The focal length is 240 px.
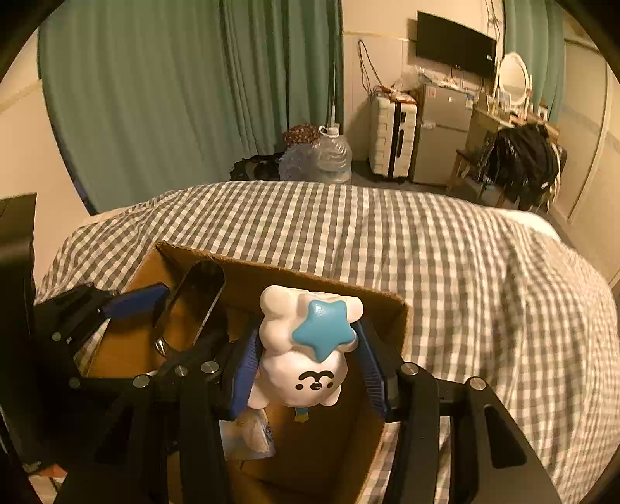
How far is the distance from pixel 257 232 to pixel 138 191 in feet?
3.02

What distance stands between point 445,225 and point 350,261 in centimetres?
14.3

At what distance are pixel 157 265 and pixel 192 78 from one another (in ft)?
4.98

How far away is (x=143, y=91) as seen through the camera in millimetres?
696

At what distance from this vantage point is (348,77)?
4.794 feet

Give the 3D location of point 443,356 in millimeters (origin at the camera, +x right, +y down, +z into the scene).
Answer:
(130, 93, 191)

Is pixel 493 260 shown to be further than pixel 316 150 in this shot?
No

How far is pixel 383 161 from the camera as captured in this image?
155.1cm

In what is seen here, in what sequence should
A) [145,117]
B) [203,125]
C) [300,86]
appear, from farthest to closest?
1. [300,86]
2. [203,125]
3. [145,117]

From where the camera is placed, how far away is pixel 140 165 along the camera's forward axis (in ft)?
2.72

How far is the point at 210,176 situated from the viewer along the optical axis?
1475 mm

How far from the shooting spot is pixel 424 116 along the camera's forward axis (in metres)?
1.26

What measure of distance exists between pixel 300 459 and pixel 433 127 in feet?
5.94

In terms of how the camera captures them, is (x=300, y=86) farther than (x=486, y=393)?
Yes

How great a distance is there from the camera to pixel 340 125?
1779 millimetres

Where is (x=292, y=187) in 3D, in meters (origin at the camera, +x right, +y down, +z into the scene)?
(-0.029, -0.123, 0.391)

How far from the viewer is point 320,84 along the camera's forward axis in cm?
158.6

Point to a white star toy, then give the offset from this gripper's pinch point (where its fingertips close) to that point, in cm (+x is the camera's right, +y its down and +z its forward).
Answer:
(306, 345), offset (-0.2, -0.2, -3.7)

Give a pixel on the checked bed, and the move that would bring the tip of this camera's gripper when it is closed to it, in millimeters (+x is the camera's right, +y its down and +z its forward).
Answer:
(465, 271), offset (182, -22, 108)
